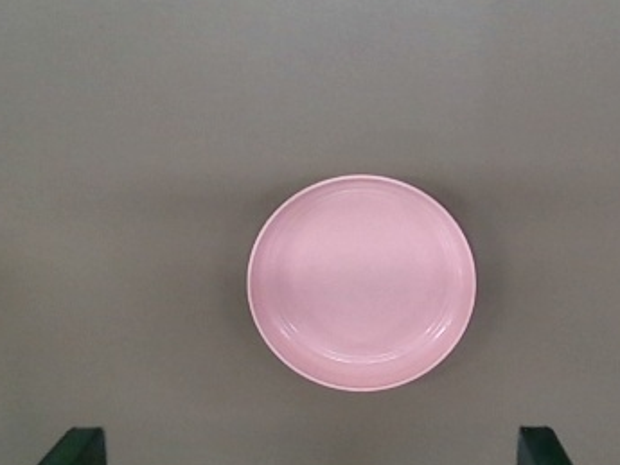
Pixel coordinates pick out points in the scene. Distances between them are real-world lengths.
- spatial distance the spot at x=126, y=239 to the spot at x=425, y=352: 28.5 cm
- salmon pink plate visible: Yes
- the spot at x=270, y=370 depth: 66.2 cm
